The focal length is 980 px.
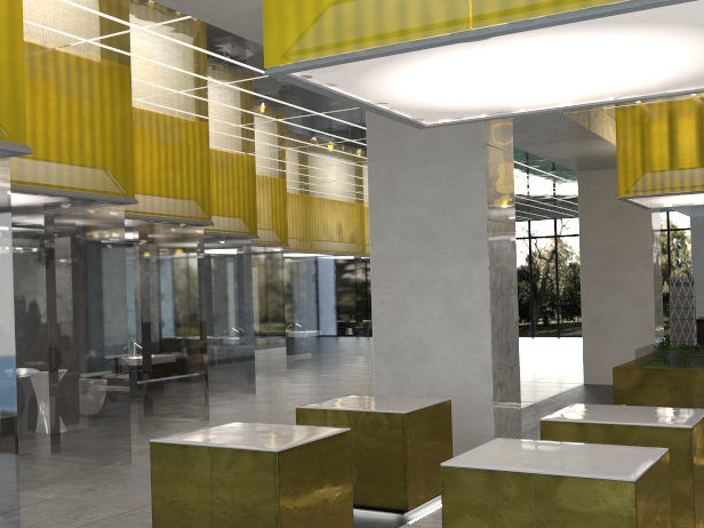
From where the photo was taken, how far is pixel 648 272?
26.6 meters

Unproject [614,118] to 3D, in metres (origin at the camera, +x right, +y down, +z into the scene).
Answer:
(5.15, -2.97, 22.35)

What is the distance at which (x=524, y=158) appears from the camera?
92.2 ft

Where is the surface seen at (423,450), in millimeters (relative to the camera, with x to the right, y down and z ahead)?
(747, 2082, 11396)

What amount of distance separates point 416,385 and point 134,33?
6.13 meters

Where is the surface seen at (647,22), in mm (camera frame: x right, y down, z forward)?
(1836, -1560, 7144)

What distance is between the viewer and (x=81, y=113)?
13138 mm

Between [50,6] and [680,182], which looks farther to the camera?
[680,182]

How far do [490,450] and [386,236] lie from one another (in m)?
6.35

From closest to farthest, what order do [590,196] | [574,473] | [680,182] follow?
[574,473]
[680,182]
[590,196]

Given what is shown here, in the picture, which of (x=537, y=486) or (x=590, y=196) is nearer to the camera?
(x=537, y=486)

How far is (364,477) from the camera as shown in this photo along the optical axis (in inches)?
437

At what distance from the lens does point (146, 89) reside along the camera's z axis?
1594cm

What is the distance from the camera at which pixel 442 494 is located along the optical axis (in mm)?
7651

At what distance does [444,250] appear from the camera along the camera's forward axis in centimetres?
1404

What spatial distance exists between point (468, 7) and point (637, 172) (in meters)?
14.6

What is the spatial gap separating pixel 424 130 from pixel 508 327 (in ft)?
9.67

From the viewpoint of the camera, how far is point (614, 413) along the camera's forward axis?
10.9 metres

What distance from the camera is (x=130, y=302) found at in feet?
75.9

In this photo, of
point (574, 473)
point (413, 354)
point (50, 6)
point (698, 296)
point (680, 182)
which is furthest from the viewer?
point (698, 296)

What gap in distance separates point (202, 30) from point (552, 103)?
486 cm

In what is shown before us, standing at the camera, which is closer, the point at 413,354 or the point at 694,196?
the point at 413,354

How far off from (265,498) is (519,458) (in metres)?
2.00
